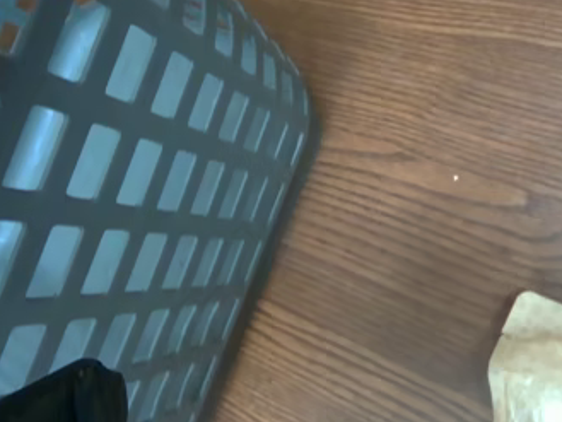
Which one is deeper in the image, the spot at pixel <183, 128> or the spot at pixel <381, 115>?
the spot at pixel <381, 115>
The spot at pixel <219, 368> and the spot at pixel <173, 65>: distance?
8.2in
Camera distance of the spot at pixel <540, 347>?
10.2in
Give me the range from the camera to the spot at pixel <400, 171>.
13.5in
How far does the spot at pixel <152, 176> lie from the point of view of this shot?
9.1in
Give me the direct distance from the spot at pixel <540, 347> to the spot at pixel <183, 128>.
7.7in
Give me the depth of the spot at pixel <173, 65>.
8.6in
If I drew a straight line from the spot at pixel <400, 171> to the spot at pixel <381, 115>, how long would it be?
1.6in
